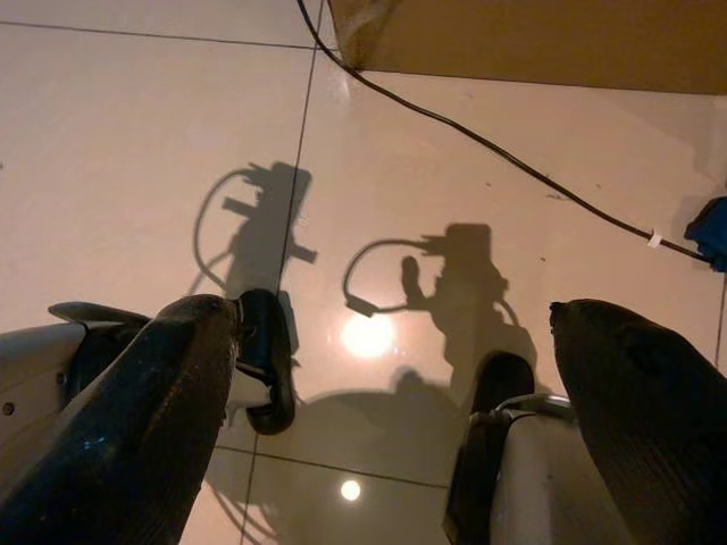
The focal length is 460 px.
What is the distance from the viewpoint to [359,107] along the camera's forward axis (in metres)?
0.621

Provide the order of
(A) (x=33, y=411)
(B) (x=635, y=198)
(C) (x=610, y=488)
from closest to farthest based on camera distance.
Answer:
(C) (x=610, y=488) < (A) (x=33, y=411) < (B) (x=635, y=198)

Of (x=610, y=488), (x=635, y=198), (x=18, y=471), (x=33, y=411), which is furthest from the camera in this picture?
(x=635, y=198)

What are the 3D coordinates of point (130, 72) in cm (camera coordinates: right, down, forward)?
(-33.6, -28.1, 65.2)

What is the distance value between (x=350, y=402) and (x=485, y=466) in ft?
1.174

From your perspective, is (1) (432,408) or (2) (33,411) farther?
(1) (432,408)

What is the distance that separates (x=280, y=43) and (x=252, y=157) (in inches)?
6.35

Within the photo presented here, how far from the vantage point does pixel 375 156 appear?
2.024 ft

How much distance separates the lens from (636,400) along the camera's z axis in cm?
7.2

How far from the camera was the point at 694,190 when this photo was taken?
0.589 metres

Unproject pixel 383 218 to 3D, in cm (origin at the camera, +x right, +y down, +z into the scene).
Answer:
(2.3, -6.7, 61.4)

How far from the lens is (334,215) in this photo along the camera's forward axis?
2.031 feet

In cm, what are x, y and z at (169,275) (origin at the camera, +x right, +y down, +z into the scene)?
(-26.7, 0.8, 62.5)

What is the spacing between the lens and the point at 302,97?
62.7cm

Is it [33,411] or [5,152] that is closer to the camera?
[33,411]

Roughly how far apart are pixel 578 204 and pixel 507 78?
0.191 m

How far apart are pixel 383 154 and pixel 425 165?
58 mm

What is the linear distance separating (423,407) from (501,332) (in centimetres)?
14.1

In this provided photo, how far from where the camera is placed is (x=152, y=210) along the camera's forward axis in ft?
2.084

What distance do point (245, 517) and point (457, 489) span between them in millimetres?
432

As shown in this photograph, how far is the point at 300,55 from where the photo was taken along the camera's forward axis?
62.8cm

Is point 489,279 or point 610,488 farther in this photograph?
point 489,279

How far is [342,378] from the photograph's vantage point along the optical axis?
1.998ft
